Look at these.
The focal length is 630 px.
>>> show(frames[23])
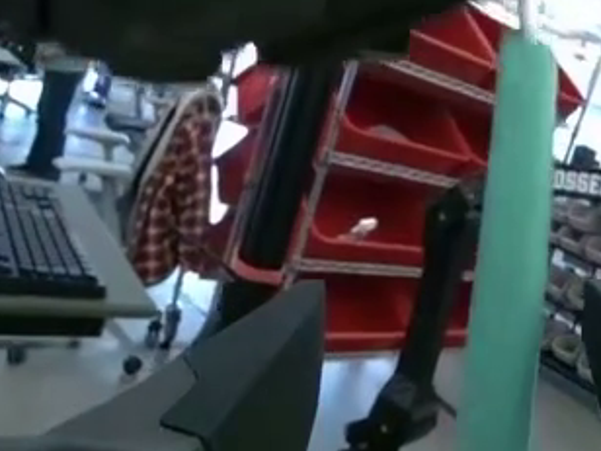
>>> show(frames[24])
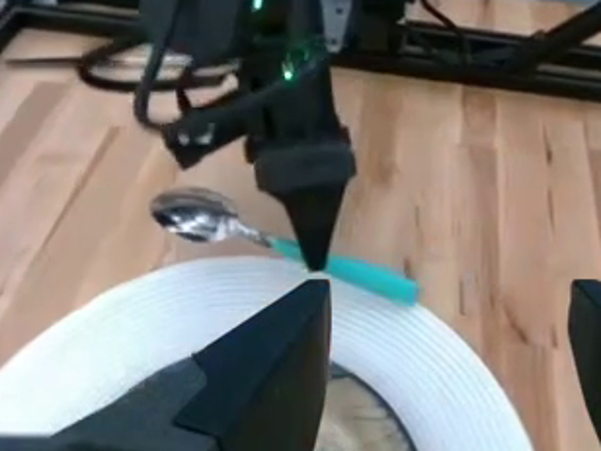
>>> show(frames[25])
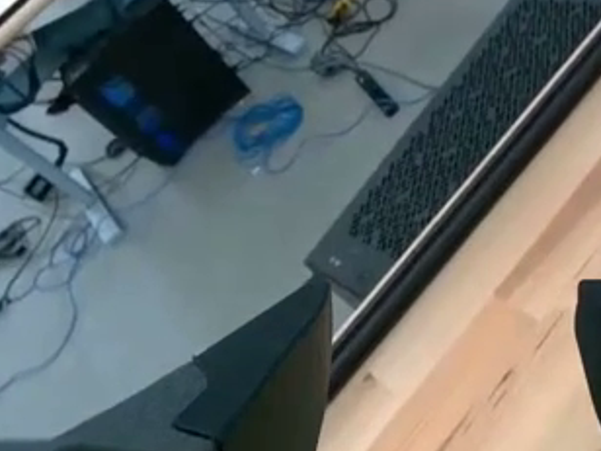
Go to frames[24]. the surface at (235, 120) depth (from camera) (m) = 0.39
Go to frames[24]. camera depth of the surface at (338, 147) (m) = 0.35
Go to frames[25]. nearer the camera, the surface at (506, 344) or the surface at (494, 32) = surface at (506, 344)
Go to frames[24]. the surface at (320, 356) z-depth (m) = 0.10
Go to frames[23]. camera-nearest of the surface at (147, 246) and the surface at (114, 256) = surface at (114, 256)
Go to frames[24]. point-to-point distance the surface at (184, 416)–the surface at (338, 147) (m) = 0.30
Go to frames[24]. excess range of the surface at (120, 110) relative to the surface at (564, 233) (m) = 0.10
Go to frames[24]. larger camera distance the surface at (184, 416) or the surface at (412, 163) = surface at (412, 163)
